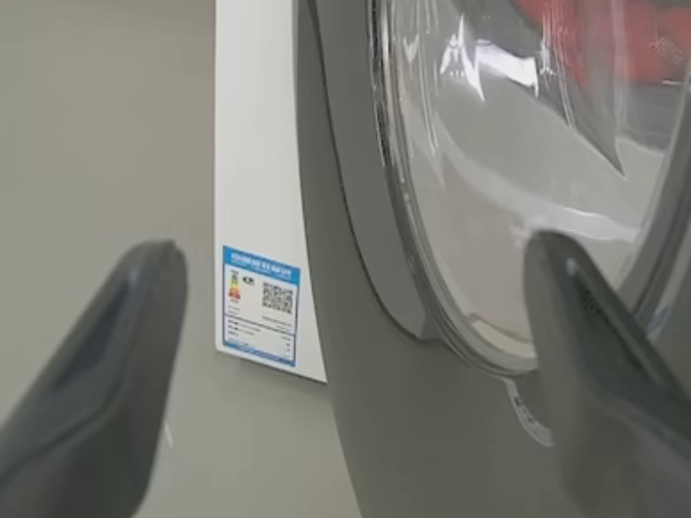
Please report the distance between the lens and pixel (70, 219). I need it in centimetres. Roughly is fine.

About 92 centimetres.

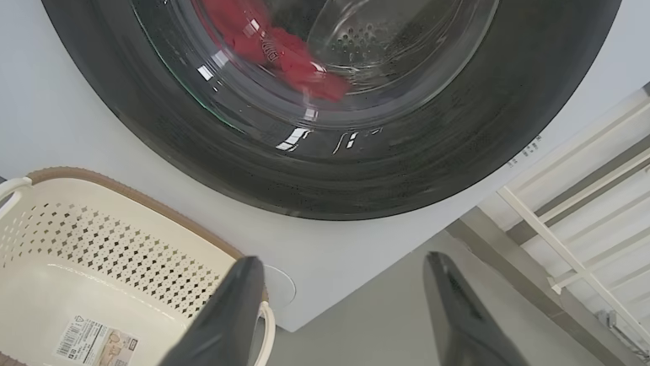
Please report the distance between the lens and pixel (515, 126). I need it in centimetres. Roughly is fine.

About 39 centimetres.

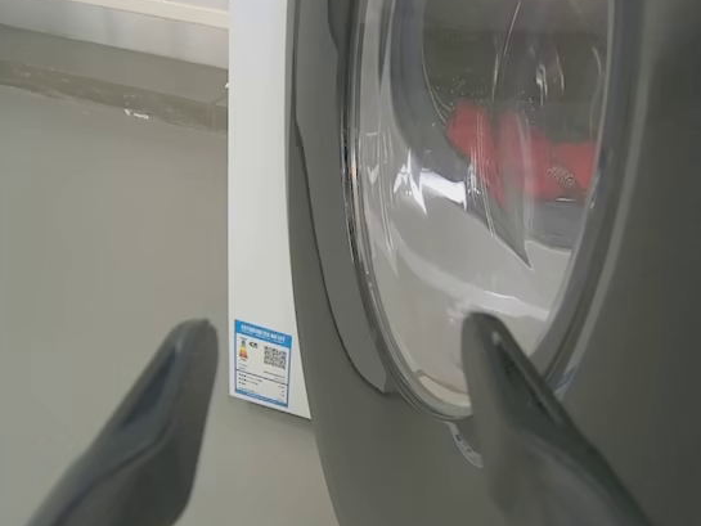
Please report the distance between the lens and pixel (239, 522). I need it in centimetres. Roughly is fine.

About 63 centimetres.

